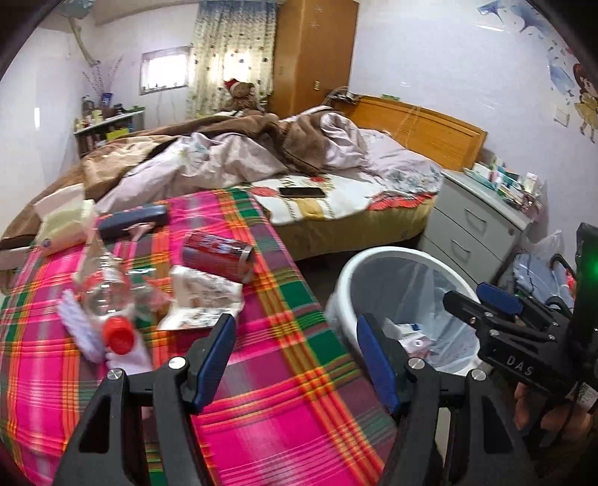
Question: Checking: how far is point x=233, y=234 from my camera right now? (Unit: mm)
Answer: 356

Question: Checking: how far is point x=206, y=102 from my camera right now? (Unit: mm)
Answer: 1948

Question: Checking: how far is point x=118, y=182 from my camera right now? (Unit: mm)
Answer: 467

Question: Checking: how far is point x=278, y=307 from my camera right now? (Unit: mm)
Answer: 258

Question: Checking: how far is point x=215, y=291 from my camera right now? (Unit: mm)
Answer: 222

